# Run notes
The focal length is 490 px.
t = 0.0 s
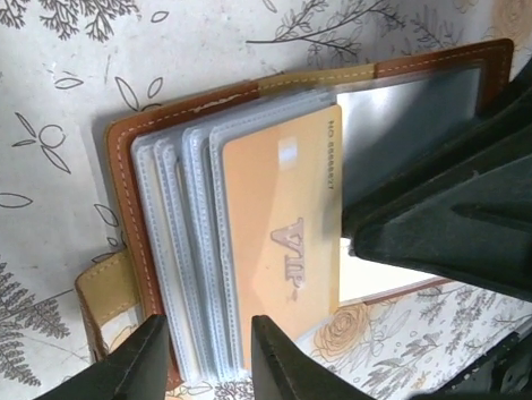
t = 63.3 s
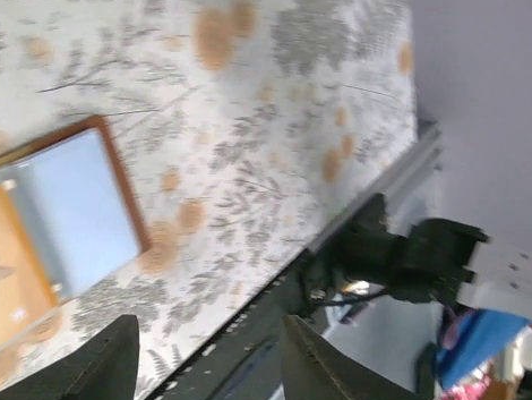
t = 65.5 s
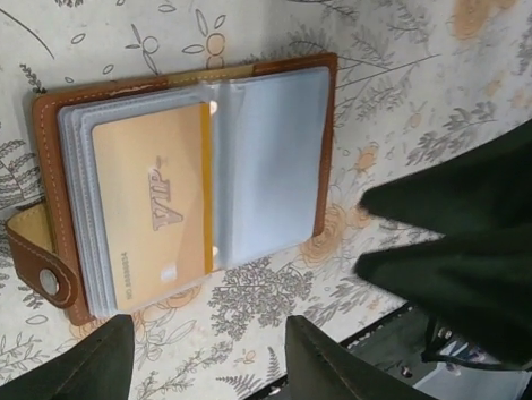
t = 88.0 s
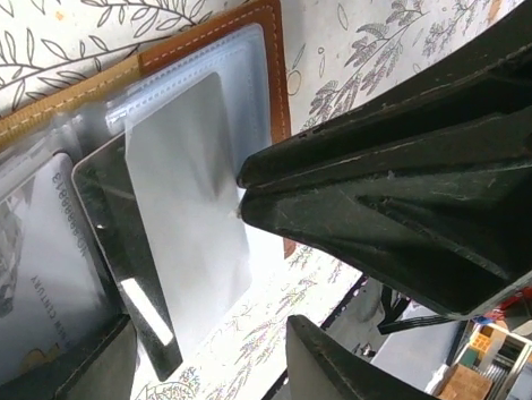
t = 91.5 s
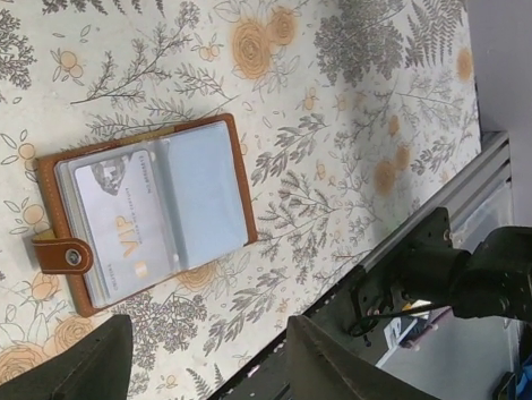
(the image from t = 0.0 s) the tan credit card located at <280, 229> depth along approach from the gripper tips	3 cm.
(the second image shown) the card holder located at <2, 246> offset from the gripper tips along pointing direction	10 cm.
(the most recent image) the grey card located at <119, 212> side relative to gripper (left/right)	Left.
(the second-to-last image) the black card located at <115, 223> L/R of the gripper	Left.
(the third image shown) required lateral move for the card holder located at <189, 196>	Left.
